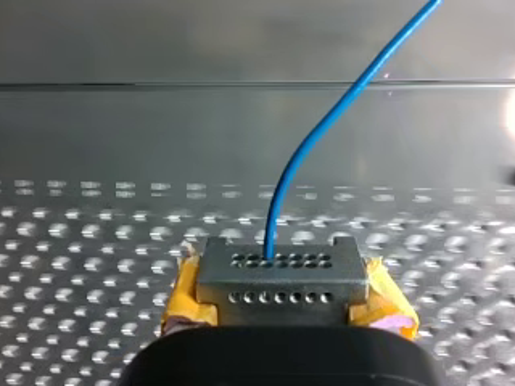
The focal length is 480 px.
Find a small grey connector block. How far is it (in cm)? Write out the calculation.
Position in the image: (296, 290)
Edges: (197, 281), (366, 281)
Size in pixels = 366 − 197 = 169 px
Actual size ≈ 4.0 cm
Distance from the camera = focal length × actual size ÷ size in pixels = 480 × 4.0 ÷ 169 = 11.4 cm
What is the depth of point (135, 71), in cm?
25.1
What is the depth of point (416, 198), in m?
0.247
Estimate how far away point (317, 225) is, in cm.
25.8
